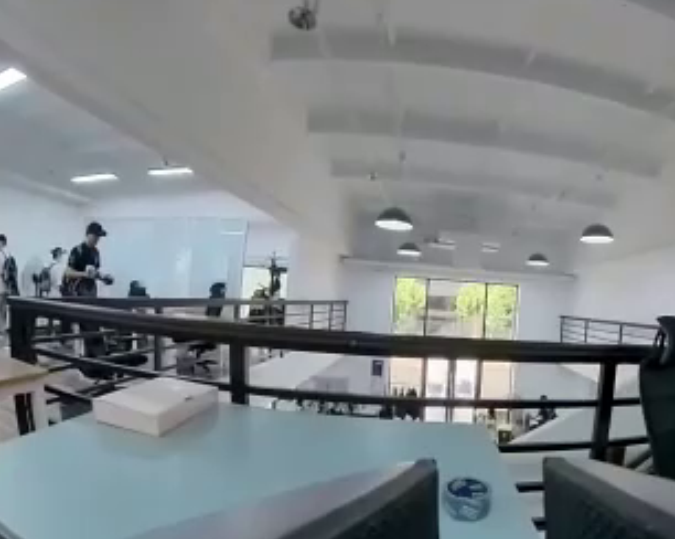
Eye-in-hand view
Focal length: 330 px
distance between the tape at pixel (x=470, y=498) and the surface at (x=574, y=425): 2.5 m
camera-to-surface at (x=256, y=76) distance: 3.8 m
camera range to the tape at pixel (x=470, y=498): 0.5 m
farthest of the surface at (x=426, y=268) and the surface at (x=415, y=157): The surface at (x=426, y=268)
the surface at (x=259, y=246) distance from viewpoint: 5.9 m
